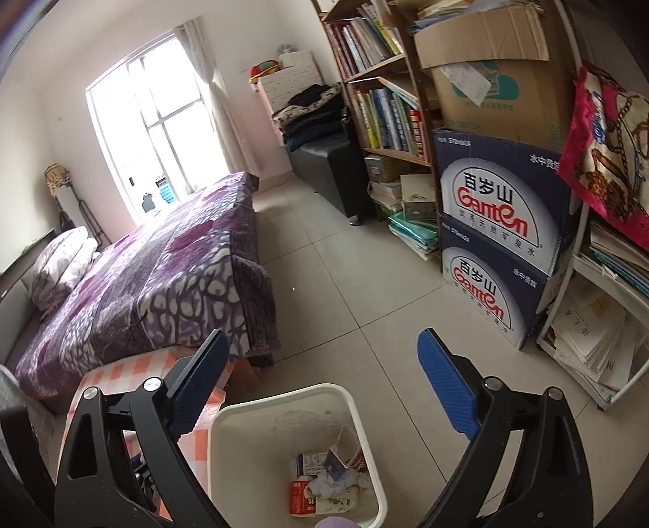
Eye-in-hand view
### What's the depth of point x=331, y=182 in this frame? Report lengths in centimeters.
I'd estimate 110.9 cm.

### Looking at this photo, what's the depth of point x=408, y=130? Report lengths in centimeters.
Its depth is about 64.2 cm.

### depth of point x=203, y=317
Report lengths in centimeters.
I'd estimate 48.2 cm.

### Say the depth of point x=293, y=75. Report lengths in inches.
Roughly 58.4 in.

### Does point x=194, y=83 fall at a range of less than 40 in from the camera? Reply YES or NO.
NO.

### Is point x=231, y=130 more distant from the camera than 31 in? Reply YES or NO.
YES.

